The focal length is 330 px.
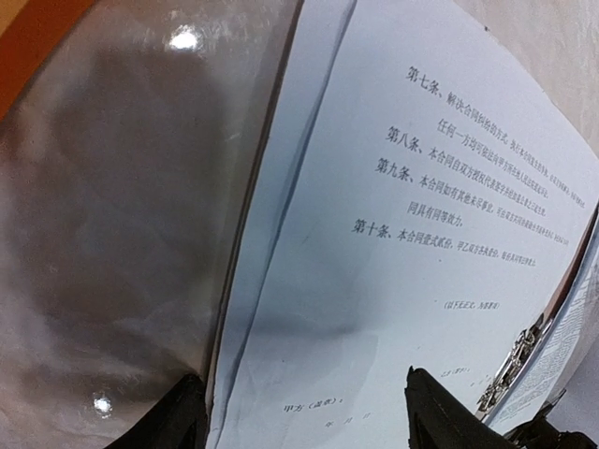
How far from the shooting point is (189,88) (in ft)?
0.204

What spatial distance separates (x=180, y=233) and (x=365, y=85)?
0.057m

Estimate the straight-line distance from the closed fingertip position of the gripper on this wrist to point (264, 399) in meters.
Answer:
0.018

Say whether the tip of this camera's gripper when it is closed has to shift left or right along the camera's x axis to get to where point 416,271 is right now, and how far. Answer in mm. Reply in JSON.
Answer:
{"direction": "right", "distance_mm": 38}

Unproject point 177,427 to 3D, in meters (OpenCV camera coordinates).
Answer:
(-0.031, 0.052, 0.070)

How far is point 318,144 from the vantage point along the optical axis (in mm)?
77

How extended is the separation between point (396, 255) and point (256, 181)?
51mm

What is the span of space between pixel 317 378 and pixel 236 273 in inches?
2.10

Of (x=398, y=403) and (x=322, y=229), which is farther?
(x=398, y=403)

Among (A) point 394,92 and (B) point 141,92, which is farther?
(A) point 394,92

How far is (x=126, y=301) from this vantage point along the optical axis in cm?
7.3

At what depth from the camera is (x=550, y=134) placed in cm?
11.5

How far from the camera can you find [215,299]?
0.272 feet

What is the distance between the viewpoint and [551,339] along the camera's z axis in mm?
230

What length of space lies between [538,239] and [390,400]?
11.0cm

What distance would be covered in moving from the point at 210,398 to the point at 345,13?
11.7cm

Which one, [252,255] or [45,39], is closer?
[45,39]

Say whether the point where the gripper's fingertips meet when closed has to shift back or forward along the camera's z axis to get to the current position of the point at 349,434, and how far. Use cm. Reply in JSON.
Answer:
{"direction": "forward", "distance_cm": 4.1}

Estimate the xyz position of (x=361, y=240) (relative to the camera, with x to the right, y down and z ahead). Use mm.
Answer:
(17, 4, 92)

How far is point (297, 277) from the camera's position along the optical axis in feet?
0.290

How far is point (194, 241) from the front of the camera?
0.075m

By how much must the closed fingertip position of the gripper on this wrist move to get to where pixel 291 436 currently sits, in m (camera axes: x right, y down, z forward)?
(-0.005, 0.036, 0.023)

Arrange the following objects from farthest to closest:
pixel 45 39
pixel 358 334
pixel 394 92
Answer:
pixel 358 334 > pixel 394 92 > pixel 45 39

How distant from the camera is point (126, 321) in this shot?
0.075 meters

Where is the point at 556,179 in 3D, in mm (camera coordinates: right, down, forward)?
(127, -23, 128)

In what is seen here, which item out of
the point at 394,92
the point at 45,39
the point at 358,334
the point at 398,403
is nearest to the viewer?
the point at 45,39

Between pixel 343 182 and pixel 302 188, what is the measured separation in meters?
0.011
